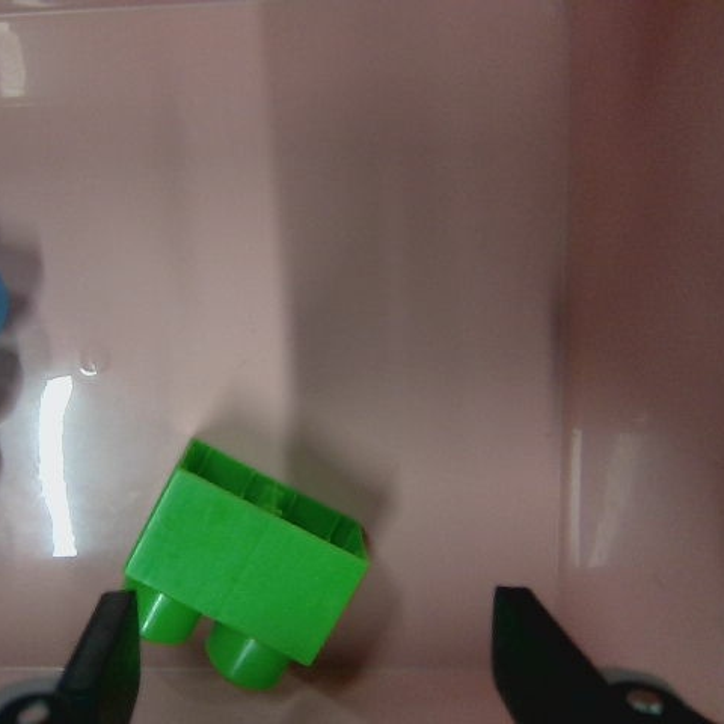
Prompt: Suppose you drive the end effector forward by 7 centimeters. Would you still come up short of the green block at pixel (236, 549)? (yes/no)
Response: no

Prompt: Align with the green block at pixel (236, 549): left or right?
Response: left

